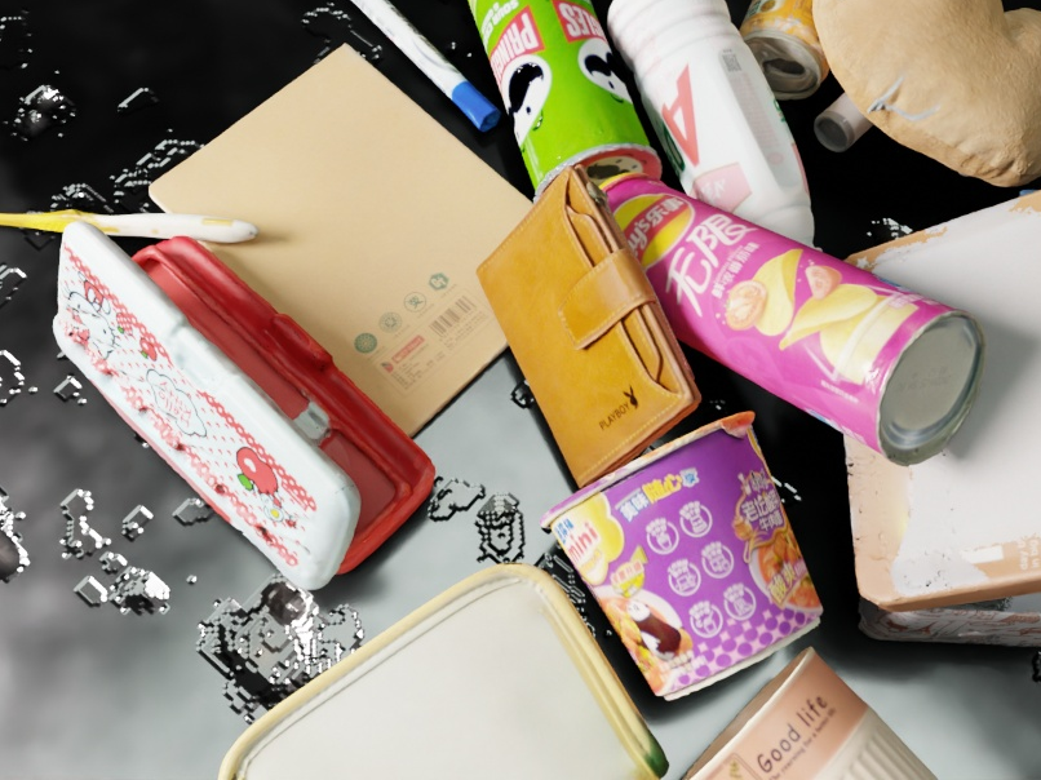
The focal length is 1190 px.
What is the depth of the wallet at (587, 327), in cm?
57.6
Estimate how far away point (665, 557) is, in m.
0.490
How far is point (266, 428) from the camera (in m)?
0.514
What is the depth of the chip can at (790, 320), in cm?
55.6
